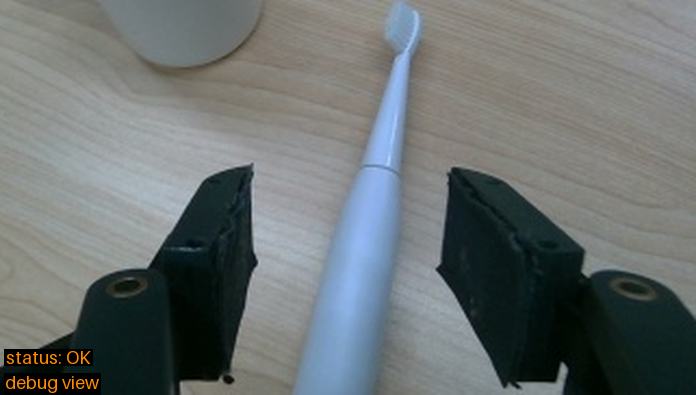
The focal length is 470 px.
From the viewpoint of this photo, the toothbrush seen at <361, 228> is 16.3 cm away.
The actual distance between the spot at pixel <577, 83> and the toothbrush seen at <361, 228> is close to 12.0 cm.
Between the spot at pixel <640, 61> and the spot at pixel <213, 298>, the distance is 21.6 cm.
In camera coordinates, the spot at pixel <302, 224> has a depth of 18.6 cm.
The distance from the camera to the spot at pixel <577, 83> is 20.8 cm.
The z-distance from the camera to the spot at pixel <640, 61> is 21.1 cm.
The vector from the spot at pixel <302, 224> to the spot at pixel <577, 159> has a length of 11.3 cm.
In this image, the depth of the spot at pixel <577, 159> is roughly 19.5 cm.
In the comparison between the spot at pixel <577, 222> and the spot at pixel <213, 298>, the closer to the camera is the spot at pixel <213, 298>.
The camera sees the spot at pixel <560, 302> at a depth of 7.4 cm.
